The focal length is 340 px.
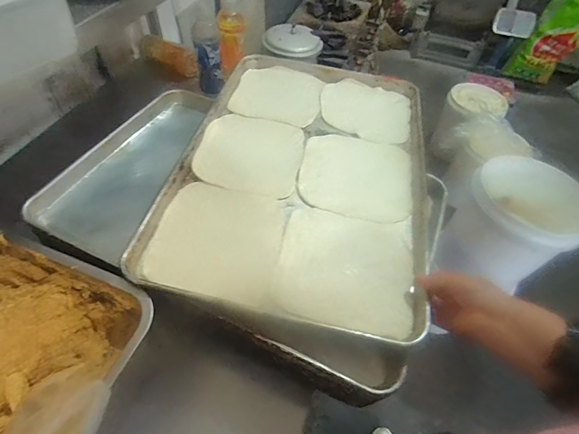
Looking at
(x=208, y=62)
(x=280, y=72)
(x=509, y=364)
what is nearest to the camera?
(x=509, y=364)

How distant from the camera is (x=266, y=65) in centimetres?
79.1

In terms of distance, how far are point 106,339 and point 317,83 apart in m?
0.62

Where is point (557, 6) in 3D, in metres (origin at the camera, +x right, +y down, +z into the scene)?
(1.627, -1.281, 2.102)

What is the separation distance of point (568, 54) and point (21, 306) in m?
2.97

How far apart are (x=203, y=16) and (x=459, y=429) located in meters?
1.38

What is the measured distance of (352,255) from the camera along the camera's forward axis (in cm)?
49.3

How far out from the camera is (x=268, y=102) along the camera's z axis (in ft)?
2.32

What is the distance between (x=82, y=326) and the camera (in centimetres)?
44.1

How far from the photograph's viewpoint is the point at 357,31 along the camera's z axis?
7.119ft

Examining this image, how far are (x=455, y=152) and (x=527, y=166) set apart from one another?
23.71 inches

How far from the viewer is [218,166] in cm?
58.2

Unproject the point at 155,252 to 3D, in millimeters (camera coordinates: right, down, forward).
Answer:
(-188, 50, 473)

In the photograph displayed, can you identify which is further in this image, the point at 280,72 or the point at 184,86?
the point at 184,86

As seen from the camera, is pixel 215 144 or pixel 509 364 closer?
pixel 509 364

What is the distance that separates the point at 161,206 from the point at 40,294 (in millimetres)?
195

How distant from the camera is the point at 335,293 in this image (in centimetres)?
45.5

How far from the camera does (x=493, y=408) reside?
3.387ft

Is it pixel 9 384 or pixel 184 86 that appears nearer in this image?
pixel 9 384

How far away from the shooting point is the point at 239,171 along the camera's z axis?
58.1 centimetres

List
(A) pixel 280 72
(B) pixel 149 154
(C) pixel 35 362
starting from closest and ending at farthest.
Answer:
(C) pixel 35 362 < (B) pixel 149 154 < (A) pixel 280 72

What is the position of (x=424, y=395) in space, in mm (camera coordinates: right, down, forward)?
(447, 593, 1124)

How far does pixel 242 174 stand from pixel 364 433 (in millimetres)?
1056
